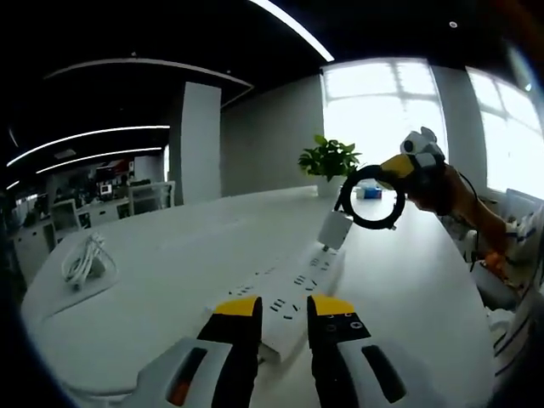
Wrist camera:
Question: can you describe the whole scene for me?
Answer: it's a wide fisheye view of an office with a dark ceiling, strip lights and bright windows. a big white table fills the middle, with a white power strip, a bundled white cable and a leafy green plant on or near it. a gripper reaches in from the bottom, and a person's arm on the right holds a device with a black ring.

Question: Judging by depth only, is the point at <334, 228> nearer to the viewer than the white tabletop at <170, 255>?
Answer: Yes

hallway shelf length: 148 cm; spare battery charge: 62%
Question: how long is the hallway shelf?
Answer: the hallway shelf is 148 cm long.

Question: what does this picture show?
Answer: a gripper with yellow-tipped fingers reaches over a white table with a white power strip on it, while someone holds another device with a black ring on the right.

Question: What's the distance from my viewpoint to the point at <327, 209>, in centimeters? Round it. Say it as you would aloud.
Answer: Sixty-six centimetres

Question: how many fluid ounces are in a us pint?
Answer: 16 fluid ounces

